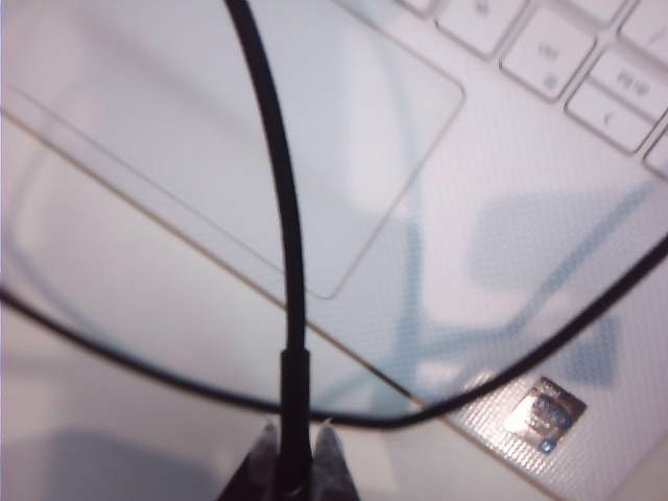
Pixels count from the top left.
**Question:** For this photo, is the point at column 84, row 375 or the point at column 335, row 266 closer to the camera?
**Answer:** point at column 335, row 266

**Question:** what's the real distance the point at column 335, row 266 to the point at column 577, row 269
In centimeters, please. Leave out the unit.
**Answer:** 6.3

**Question:** Can you tell me which is farther away, the point at column 577, row 269 or the point at column 54, row 479?
**Answer:** point at column 54, row 479

**Question:** Can you tell how far the point at column 195, row 230 is from the camera, in centimeters? Leave out the unit.
**Answer:** 13.8

